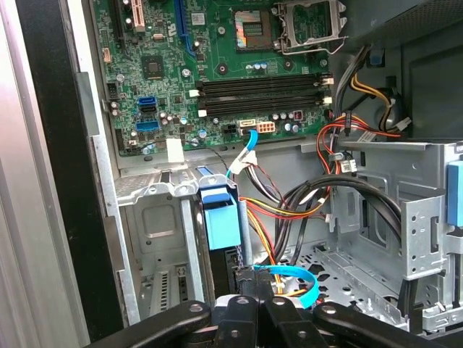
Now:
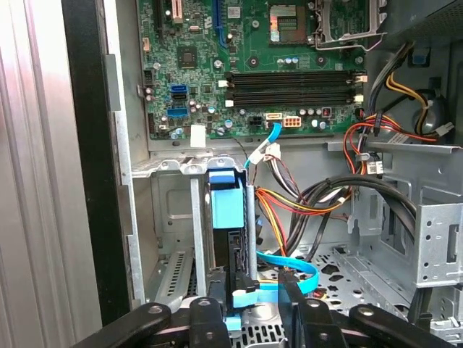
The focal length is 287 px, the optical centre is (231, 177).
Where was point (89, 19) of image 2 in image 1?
[55, 34]
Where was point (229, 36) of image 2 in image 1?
[196, 44]
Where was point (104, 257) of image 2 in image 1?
[95, 299]
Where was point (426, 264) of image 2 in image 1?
[414, 257]
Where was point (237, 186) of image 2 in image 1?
[230, 203]
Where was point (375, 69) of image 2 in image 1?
[338, 71]
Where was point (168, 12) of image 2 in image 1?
[128, 20]
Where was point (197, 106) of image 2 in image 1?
[169, 118]
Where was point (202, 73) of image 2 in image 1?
[171, 83]
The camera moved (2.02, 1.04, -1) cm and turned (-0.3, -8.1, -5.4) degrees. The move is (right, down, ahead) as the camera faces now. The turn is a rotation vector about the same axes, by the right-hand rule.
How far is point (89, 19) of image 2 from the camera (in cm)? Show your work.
Match in image 1: (55, 34)
Lens distortion: small
With the camera's turn undone = (55, 34) rotated by (0.3, 8.1, 5.4) degrees = (119, 29)
Shift in x = 119 − 89 = 30 px
Pixels from centre = 119 − 231 = -112 px
Depth = (focal length × move right − pixels from centre × move ahead) ÷ shift = (287 × 2.02 − (-112) × (-1)) ÷ 30 = (579.74 − 112) ÷ 30 = 467.74 ÷ 30 = 15.6 cm
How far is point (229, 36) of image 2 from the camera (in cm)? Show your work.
Match in image 1: (196, 44)
Lens distortion: small
With the camera's turn undone = (196, 44) rotated by (0.3, 8.1, 5.4) degrees = (249, 42)
Shift in x = 249 − 229 = 20 px
Pixels from centre = 249 − 231 = 18 px
Depth = (focal length × move right − pixels from centre × move ahead) ÷ shift = (287 × 2.02 − 18 × (-1)) ÷ 20 = (579.74 − (-18)) ÷ 20 = 597.74 ÷ 20 = 29.9 cm
